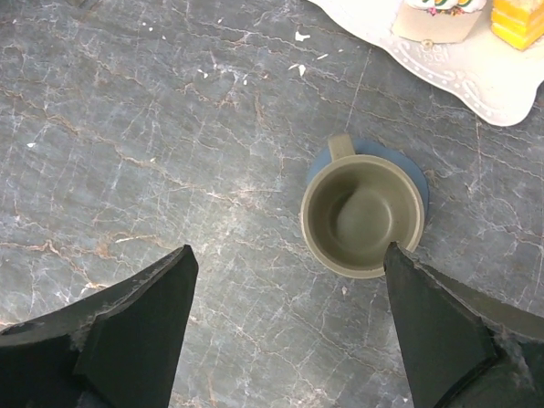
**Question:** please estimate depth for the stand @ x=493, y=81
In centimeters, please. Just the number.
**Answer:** 24.6

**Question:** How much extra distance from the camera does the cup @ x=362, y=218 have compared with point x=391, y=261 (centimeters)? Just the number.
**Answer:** 12.4

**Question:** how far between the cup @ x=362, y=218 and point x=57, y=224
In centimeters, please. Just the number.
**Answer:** 23.2

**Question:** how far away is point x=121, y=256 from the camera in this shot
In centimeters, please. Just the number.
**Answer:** 29.8

